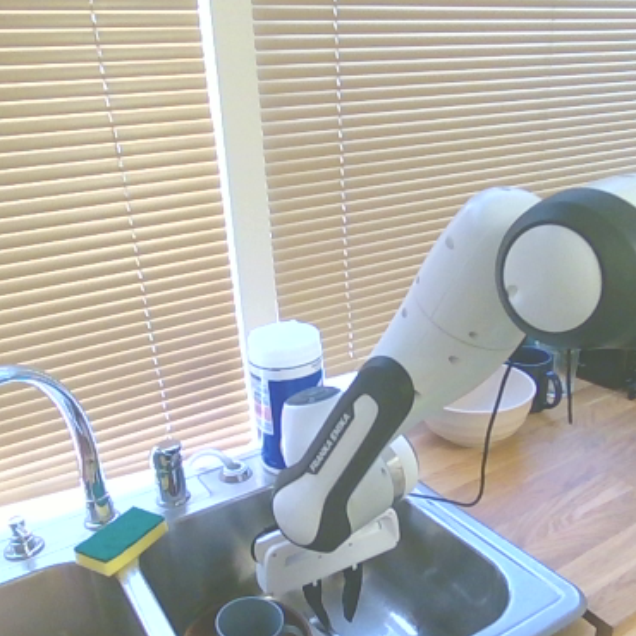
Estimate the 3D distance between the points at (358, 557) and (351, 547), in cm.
2.1
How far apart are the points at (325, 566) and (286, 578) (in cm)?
5.6
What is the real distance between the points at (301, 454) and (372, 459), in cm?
18.3
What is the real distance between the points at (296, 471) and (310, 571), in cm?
23.5
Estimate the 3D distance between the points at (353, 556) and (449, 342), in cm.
42.1
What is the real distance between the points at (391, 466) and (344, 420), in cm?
13.5
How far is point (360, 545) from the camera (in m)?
0.898
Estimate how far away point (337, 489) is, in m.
0.659
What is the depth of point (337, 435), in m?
0.643
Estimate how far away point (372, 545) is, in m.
0.908
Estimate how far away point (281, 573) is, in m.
0.850
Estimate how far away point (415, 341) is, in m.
0.596
